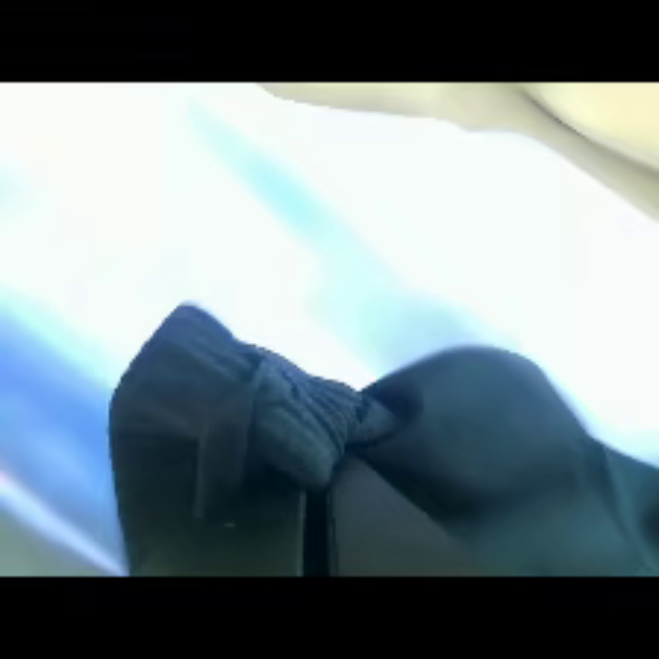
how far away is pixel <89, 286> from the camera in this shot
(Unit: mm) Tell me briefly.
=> 346 mm from the camera.
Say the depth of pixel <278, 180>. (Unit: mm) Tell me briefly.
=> Roughly 363 mm.
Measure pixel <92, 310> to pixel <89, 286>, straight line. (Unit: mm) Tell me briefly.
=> Looks like 12 mm.
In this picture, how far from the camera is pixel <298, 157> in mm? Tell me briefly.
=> That's 363 mm.
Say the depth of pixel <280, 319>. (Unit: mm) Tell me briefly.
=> Depth: 353 mm.
